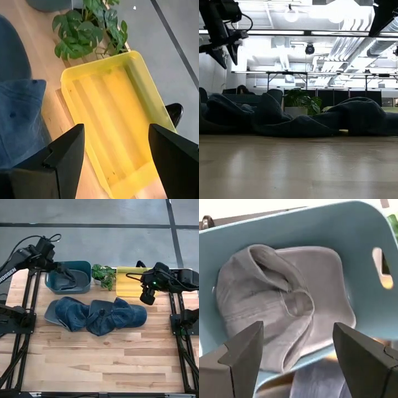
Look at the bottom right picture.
**The grey hat at (280,309), left of the hand or right of it?**
left

**For this image, determine the depth of the teal bin at (395,298). [cm] Leave out the unit.**
25.3

**Tell me which way, left or right, the TCP should go for the teal bin at (395,298).**
right

**Would the hand remain short of the grey hat at (280,309) following a 39 centimeters forward move along its axis? Write 1 for yes and 0 for no.**
0

